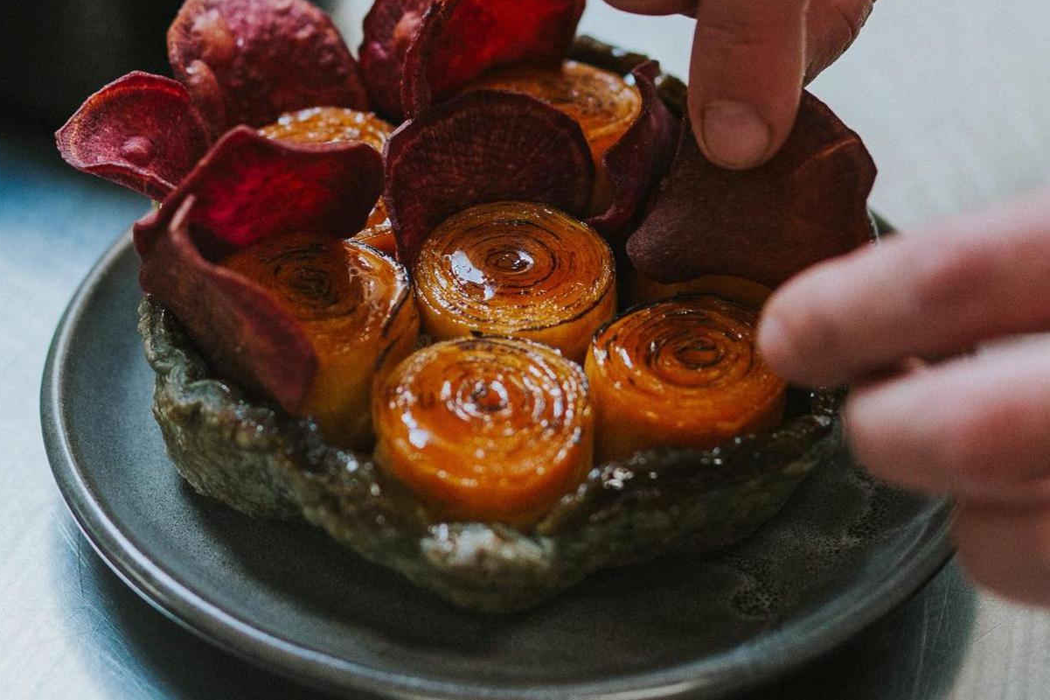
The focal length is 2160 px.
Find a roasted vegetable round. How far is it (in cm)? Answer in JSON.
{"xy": [486, 427], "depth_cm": 30.9}
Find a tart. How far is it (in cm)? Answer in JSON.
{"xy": [406, 339], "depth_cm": 32.9}
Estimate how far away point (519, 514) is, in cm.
30.7
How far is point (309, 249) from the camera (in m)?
0.337
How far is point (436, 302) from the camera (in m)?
0.334
